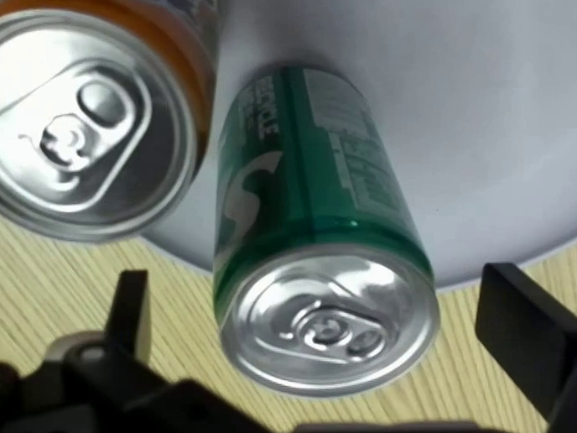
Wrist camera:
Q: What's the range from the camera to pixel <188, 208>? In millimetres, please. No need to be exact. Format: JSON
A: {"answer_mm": 246}
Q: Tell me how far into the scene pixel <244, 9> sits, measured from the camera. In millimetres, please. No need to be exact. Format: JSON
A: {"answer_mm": 211}
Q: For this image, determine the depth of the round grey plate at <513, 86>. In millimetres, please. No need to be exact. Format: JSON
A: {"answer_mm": 235}
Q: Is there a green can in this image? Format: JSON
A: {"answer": true}
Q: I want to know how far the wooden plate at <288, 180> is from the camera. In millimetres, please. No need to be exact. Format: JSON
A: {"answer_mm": null}
